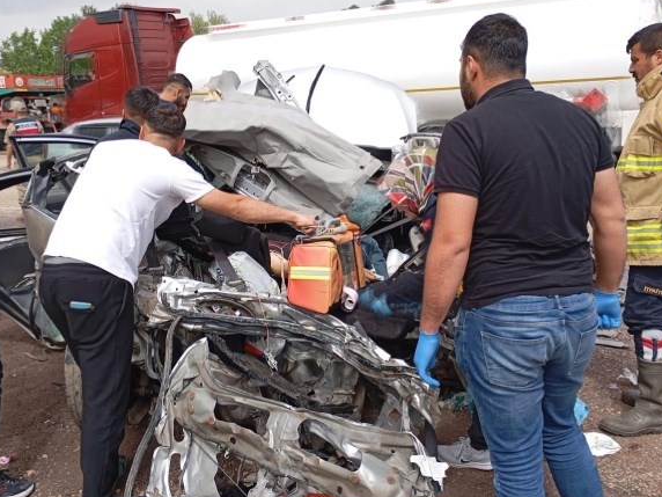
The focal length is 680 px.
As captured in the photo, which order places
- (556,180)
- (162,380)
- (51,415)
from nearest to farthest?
1. (556,180)
2. (162,380)
3. (51,415)

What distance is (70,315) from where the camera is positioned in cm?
271

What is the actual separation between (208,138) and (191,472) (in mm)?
1805

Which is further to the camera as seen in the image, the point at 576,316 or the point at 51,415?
the point at 51,415

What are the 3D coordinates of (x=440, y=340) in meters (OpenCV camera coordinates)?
(0.47, 0.39, 2.93)

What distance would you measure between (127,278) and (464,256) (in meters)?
1.41

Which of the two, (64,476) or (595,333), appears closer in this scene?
(595,333)

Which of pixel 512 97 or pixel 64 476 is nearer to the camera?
pixel 512 97

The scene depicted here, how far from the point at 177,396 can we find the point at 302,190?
1.50 metres

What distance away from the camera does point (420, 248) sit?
3227mm

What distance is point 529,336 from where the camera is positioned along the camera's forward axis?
215 centimetres

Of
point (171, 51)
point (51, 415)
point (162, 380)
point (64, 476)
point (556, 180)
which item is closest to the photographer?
point (556, 180)

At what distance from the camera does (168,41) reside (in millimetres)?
13621

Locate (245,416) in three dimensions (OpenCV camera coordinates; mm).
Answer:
(-347, 685, 2758)

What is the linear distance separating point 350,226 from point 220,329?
83 cm

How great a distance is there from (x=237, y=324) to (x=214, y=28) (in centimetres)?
803

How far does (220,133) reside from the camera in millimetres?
3624

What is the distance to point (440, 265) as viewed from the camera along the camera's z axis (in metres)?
2.15

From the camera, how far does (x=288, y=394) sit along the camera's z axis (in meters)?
2.76

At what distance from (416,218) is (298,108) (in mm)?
1218

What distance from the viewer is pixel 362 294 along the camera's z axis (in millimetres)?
3018

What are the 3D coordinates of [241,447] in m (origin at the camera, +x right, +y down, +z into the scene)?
(-0.33, 0.73, 2.47)

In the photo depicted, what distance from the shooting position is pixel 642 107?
347cm
